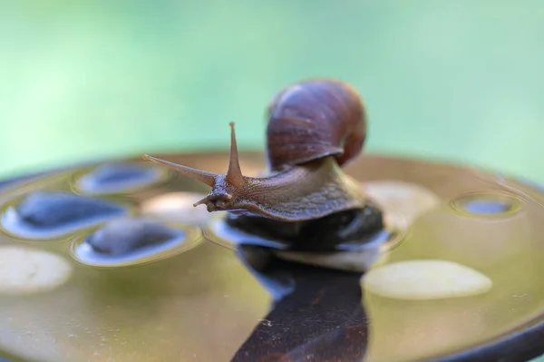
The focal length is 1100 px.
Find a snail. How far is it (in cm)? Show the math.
Position in the image: (296, 157)
Endpoints: (209, 211), (364, 110)
Apparent size = √((364 - 209)² + (211 - 110)²) = 185 px
True size ≈ 6.4 cm
Depth = focal length × true size / apparent size = 1100 × 6.4 / 185 = 38.1 cm
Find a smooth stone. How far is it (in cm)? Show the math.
Position in the image: (425, 280)
Endpoints: (362, 279), (491, 281)
Apparent size = √((491 - 362)² + (281 - 279)²) = 129 px
True size ≈ 4.1 cm
Depth = focal length × true size / apparent size = 1100 × 4.1 / 129 = 35.0 cm
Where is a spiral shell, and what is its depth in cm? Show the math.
Position in the image: (315, 123)
Endpoints: (267, 139), (364, 108)
Apparent size = √((364 - 267)² + (139 - 108)²) = 102 px
True size ≈ 3.6 cm
Depth = focal length × true size / apparent size = 1100 × 3.6 / 102 = 38.8 cm
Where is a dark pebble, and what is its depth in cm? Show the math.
Position in the image: (315, 229)
Endpoints: (232, 226), (383, 228)
Apparent size = √((383 - 232)² + (228 - 226)²) = 151 px
True size ≈ 5.2 cm
Depth = focal length × true size / apparent size = 1100 × 5.2 / 151 = 37.9 cm
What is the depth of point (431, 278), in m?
0.354
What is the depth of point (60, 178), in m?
0.454
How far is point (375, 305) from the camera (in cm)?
33.8
